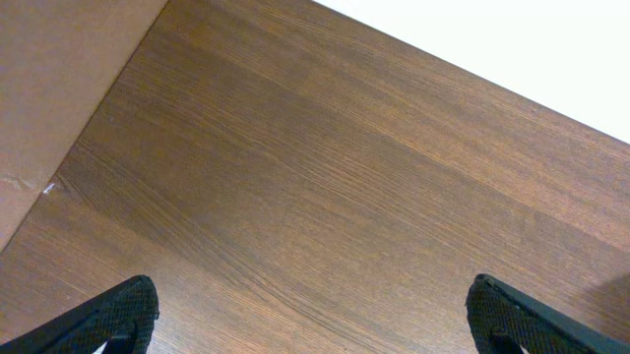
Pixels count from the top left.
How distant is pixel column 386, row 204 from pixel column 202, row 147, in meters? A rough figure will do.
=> About 0.27 m apart.
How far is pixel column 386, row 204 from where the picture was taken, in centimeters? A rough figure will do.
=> Roughly 44 cm from the viewpoint.
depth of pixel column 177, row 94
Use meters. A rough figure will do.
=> I'd estimate 0.47 m.
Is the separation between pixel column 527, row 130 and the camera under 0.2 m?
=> No.
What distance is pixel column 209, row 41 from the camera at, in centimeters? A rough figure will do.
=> About 48 cm.
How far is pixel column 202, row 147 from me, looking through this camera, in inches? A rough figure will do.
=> About 18 in from the camera.
